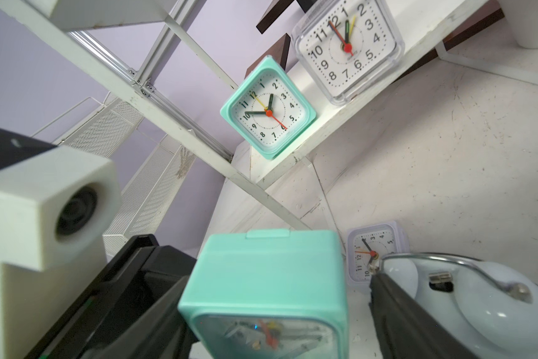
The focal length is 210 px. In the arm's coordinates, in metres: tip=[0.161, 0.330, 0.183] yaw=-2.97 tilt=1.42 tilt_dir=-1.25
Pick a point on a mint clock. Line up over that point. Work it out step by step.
Mint clock: at (265, 268)
Where the gripper would land: (284, 286)
Gap right in the picture ≈ 0.013 m (measured parallel to the ground, though from here the point appears left of the landing spot)
Gap up in the picture ≈ -0.005 m (measured parallel to the ground, though from here the point appears above the landing spot)
Picture right, in the arm's axes = (cos(yaw), sin(yaw)) = (cos(-2.97), sin(-2.97)) = (-0.985, -0.171)
Picture up, in the arm's axes = (-sin(yaw), cos(yaw)) = (0.171, -0.985)
Move = gap right × picture right + gap up × picture up = 0.013 × (-0.985, -0.171) + (-0.005) × (0.171, -0.985) = (-0.014, 0.003) m
Target = tip + move = (0.161, 0.330) + (-0.014, 0.003) = (0.147, 0.333) m
Length of the move = √((-0.014)² + 0.003²) = 0.014 m
Already lined up (within 0.02 m)? 0.014 < 0.02, so yes
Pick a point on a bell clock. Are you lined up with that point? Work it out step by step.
Bell clock: at (494, 295)
Where the gripper would land: (284, 286)
Gap right in the picture ≈ 0.066 m
Gap up in the picture ≈ 0.001 m
Picture right, in the arm's axes = (cos(yaw), sin(yaw)) = (cos(-2.97), sin(-2.97)) = (-0.985, -0.171)
Picture up, in the arm's axes = (-sin(yaw), cos(yaw)) = (0.171, -0.985)
Move = gap right × picture right + gap up × picture up = 0.066 × (-0.985, -0.171) + 0.001 × (0.171, -0.985) = (-0.065, -0.012) m
Target = tip + move = (0.161, 0.330) + (-0.065, -0.012) = (0.096, 0.318) m
Length of the move = √((-0.065)² + (-0.012)²) = 0.066 m
Lined up (within 0.02 m)? 0.066 ≥ 0.02, so no
